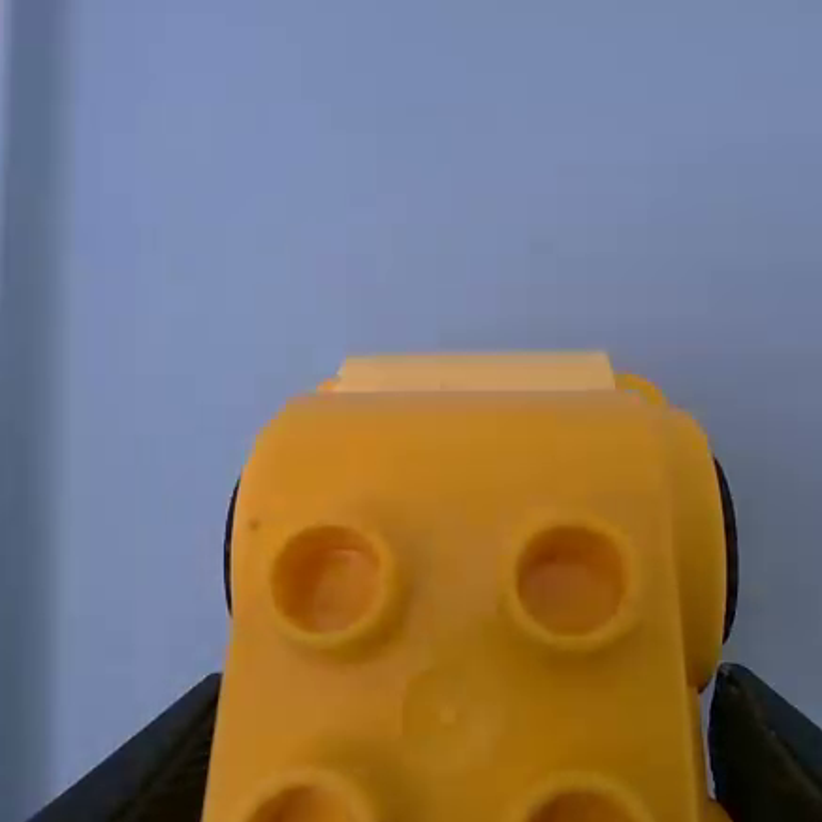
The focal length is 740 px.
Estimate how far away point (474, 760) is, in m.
0.06
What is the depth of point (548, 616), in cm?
6.3
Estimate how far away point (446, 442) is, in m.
0.07
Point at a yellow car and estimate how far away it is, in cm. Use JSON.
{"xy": [467, 548], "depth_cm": 6.4}
